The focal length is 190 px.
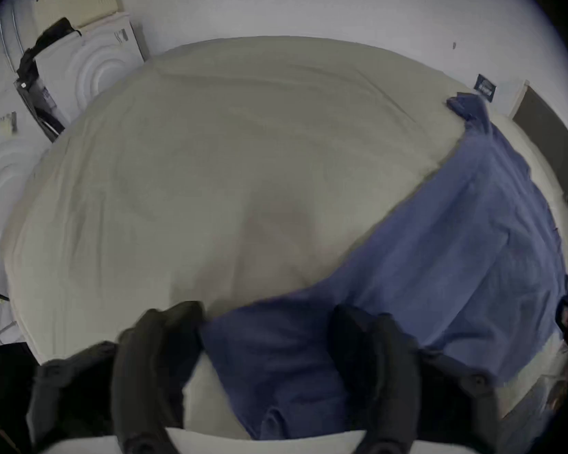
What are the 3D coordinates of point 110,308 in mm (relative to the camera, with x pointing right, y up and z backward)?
(-130, -64, -99)

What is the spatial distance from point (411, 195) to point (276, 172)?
0.118 meters

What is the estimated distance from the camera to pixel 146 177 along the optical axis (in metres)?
0.154

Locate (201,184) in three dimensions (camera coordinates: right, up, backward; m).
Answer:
(-0.068, 0.035, -0.148)

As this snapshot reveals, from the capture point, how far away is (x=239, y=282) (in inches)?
4.51

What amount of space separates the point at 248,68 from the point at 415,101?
0.301 meters

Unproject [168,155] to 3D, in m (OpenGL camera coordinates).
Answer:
(-0.116, 0.073, -0.165)

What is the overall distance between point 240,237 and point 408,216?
0.421 ft

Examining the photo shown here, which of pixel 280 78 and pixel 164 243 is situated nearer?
pixel 164 243

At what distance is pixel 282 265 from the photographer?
12.0 centimetres

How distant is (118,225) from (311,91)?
273 mm

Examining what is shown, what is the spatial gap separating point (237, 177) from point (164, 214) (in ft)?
0.218

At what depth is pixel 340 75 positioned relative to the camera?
0.257m

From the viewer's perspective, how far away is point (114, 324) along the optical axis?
0.309 ft

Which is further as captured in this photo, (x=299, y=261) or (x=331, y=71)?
(x=331, y=71)

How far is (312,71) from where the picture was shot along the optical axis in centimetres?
26.2

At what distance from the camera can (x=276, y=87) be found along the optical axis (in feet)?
0.739

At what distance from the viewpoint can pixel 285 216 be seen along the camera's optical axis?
13.4 cm

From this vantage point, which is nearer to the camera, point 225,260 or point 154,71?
point 225,260

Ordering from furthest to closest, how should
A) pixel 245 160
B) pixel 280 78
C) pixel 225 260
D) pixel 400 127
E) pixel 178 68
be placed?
pixel 178 68 → pixel 280 78 → pixel 400 127 → pixel 245 160 → pixel 225 260

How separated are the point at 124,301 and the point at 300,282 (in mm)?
128

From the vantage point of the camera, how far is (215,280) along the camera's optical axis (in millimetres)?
115

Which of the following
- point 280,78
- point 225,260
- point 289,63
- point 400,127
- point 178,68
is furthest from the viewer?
point 178,68
